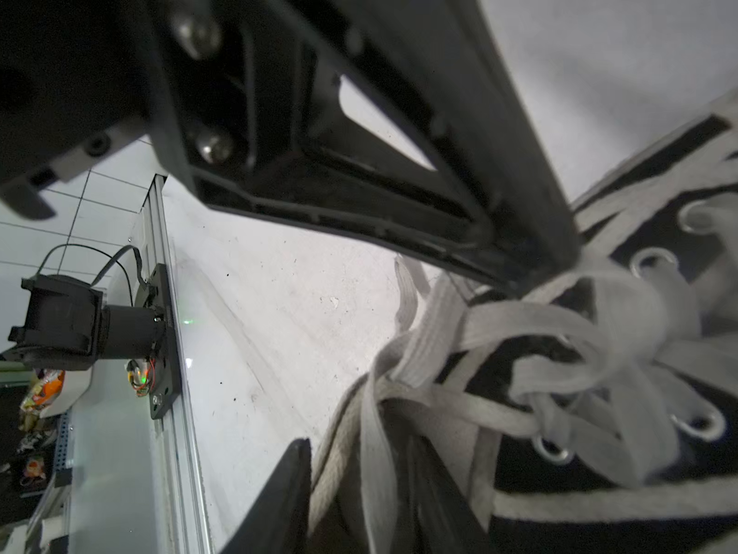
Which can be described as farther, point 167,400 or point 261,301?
point 167,400

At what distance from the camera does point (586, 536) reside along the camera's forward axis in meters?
0.068

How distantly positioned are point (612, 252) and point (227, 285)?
0.321 metres

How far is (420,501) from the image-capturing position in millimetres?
76

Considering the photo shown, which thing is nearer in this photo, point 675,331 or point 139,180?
point 675,331

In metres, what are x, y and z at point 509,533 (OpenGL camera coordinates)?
(0.033, -0.057, -0.074)

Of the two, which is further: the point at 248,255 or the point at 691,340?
the point at 248,255

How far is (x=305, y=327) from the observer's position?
0.766 ft

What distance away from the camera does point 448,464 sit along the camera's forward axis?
8.6cm

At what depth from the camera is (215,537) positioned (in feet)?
0.856

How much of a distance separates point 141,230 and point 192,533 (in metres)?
0.488

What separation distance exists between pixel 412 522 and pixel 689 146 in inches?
4.79

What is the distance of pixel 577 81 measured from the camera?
0.144m

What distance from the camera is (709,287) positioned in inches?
3.08

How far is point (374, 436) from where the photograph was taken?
0.083 meters

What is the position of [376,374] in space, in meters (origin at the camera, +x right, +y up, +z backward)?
(0.002, -0.026, -0.089)
